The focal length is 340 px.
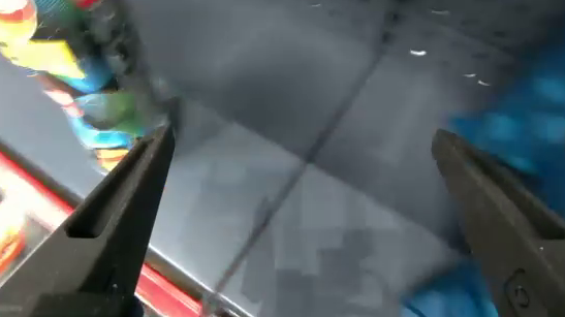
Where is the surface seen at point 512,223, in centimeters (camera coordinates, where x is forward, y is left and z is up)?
(8.0, -5.5, -1.5)

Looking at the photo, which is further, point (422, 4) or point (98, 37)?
point (422, 4)

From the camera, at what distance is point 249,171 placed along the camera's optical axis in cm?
27.5

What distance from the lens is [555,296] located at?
6.7cm

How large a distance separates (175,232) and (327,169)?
128 mm

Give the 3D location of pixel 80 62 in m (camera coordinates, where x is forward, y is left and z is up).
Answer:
(0.160, 0.097, 0.046)

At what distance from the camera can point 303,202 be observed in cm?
26.4

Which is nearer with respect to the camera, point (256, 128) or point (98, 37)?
point (98, 37)

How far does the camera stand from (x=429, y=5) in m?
0.287

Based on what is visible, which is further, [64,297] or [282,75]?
[282,75]

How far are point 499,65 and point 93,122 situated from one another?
32.3 centimetres

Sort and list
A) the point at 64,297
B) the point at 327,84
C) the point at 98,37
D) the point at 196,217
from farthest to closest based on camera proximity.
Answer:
the point at 327,84 → the point at 196,217 → the point at 98,37 → the point at 64,297

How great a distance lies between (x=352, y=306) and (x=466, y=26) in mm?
246

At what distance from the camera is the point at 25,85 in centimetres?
30.6

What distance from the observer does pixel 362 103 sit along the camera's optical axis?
31.6cm

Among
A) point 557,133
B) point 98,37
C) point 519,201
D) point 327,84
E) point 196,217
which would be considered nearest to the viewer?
point 519,201

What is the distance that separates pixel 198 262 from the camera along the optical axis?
0.238m

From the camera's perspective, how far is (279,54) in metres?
0.341

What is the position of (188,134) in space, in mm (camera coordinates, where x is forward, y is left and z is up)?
(289, 80, 20)

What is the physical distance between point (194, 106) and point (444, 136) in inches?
9.30

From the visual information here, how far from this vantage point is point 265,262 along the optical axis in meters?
0.240

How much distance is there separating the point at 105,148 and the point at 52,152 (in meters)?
0.085

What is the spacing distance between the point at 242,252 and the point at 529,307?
0.191m
